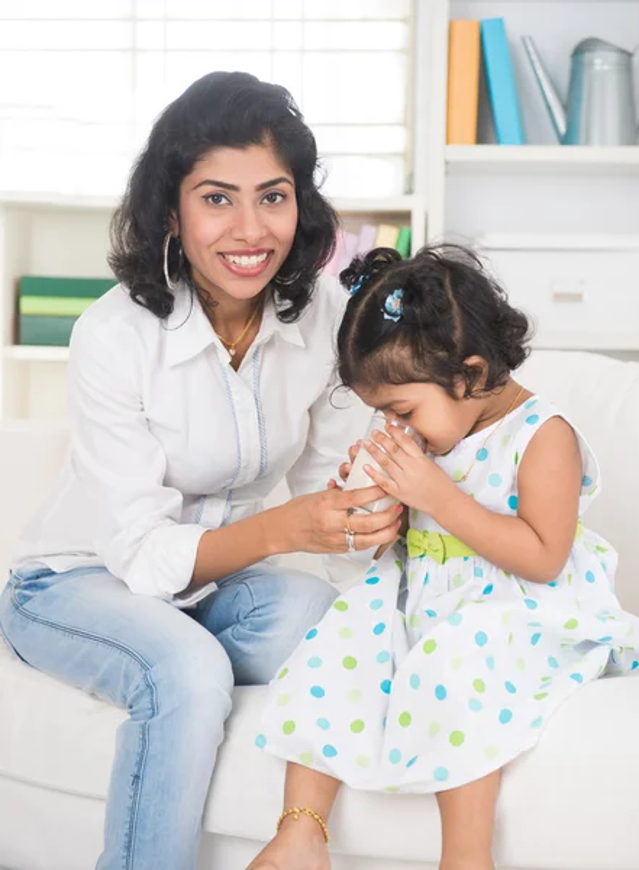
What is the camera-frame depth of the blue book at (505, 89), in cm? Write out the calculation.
Edge pixels: (490, 18), (512, 144)
Actual size parallel to the image plane ≈ 31.2 cm
Apparent size = √((512 - 490)² + (144 - 18)²) = 128 px
Focal length ≈ 1170 px
Depth = focal length × actual size / apparent size = 1170 × 31.2 / 128 = 285.2 cm
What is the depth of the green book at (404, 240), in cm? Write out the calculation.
Edge pixels: (404, 226), (403, 257)
Actual size parallel to the image plane ≈ 7.7 cm
Apparent size = √((404 - 403)² + (257 - 226)²) = 31 px
Depth = focal length × actual size / apparent size = 1170 × 7.7 / 31 = 290.6 cm
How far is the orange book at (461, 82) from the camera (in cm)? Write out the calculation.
Edge pixels: (465, 20), (462, 144)
Actual size parallel to the image plane ≈ 30.1 cm
Apparent size = √((465 - 462)² + (144 - 20)²) = 124 px
Depth = focal length × actual size / apparent size = 1170 × 30.1 / 124 = 284.0 cm
